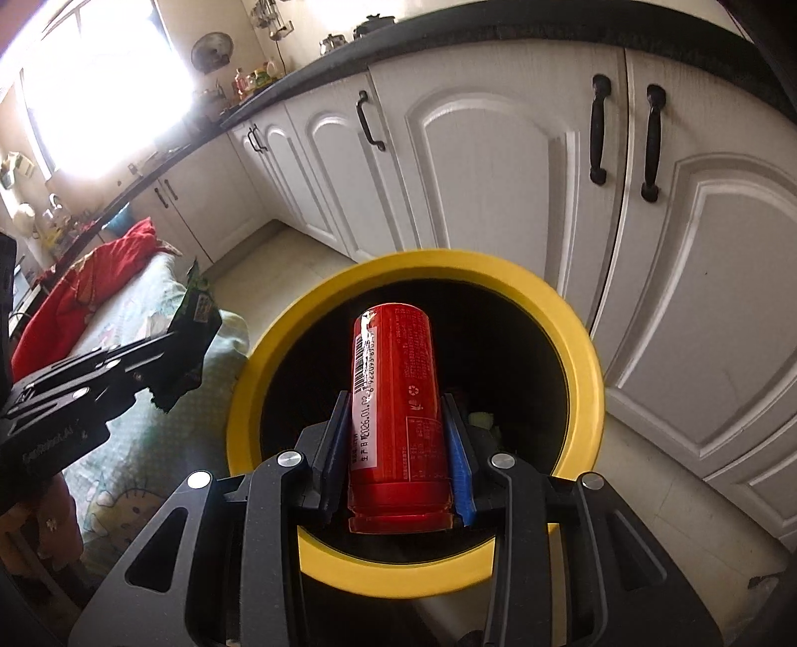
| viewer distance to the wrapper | 127 millimetres |
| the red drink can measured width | 32 millimetres |
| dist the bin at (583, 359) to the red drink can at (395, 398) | 136 millimetres |
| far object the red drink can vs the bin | the bin |
